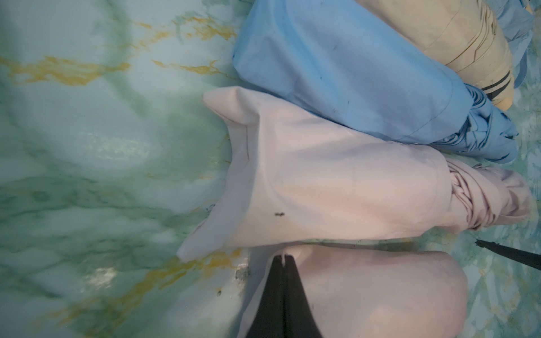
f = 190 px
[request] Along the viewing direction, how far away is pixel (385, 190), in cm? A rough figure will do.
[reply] It's roughly 11 cm from the lens.
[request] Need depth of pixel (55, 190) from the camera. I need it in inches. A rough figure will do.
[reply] Maybe 3 in.
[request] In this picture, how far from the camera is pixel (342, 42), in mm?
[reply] I'd estimate 100 mm.
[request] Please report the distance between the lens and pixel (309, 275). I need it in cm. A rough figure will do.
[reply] That's 11 cm.
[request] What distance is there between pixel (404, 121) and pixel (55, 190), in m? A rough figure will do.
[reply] About 0.20 m.
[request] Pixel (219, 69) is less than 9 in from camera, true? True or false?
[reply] True
